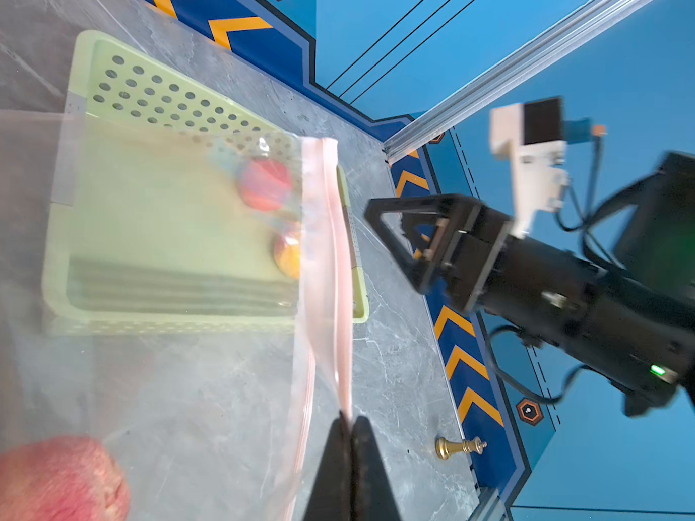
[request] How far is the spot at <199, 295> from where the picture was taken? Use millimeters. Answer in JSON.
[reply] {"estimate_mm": 339}
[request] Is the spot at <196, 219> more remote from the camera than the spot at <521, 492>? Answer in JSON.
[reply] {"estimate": false}
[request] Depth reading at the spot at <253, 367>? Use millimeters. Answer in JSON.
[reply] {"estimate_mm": 363}
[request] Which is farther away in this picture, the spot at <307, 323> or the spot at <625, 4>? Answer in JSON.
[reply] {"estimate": "spot at <625, 4>"}
